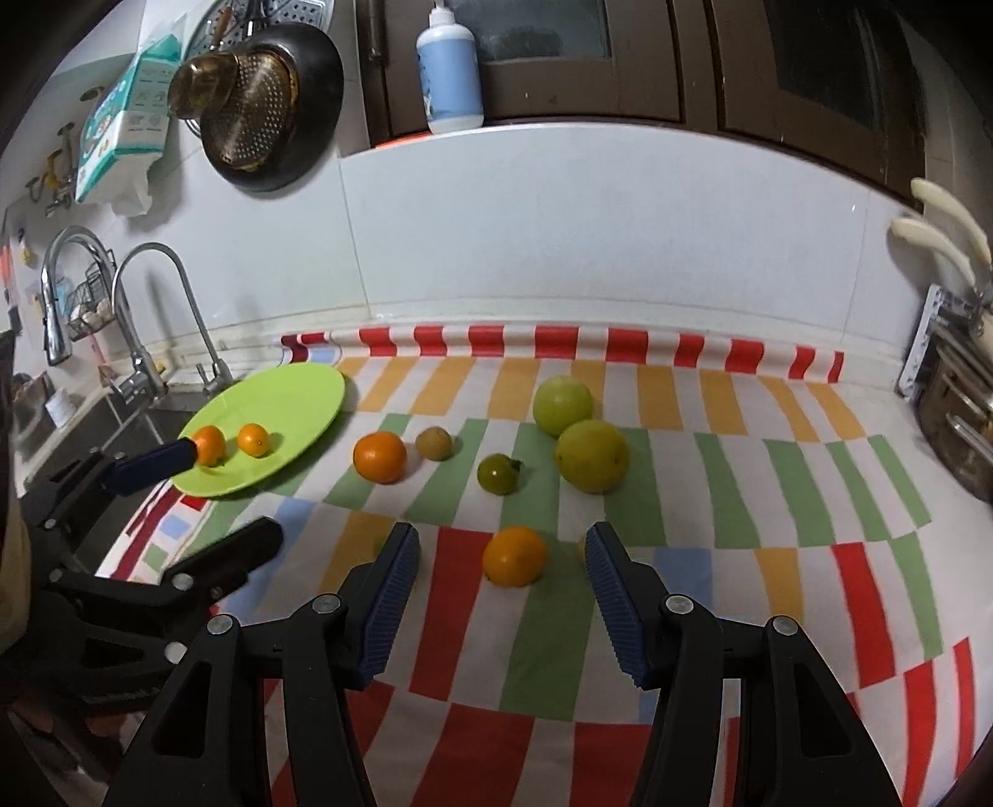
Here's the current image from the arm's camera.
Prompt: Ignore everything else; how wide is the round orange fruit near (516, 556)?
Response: 3.6 centimeters

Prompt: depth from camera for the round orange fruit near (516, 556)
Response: 19.6 centimeters

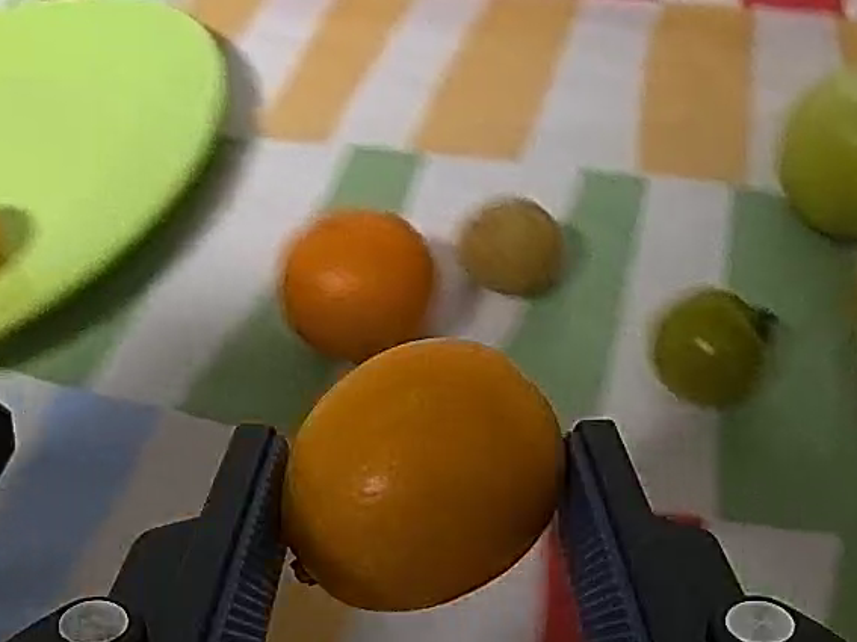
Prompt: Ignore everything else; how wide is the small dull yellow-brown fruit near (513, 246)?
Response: 2.9 centimeters

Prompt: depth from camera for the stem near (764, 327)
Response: 21.1 centimeters

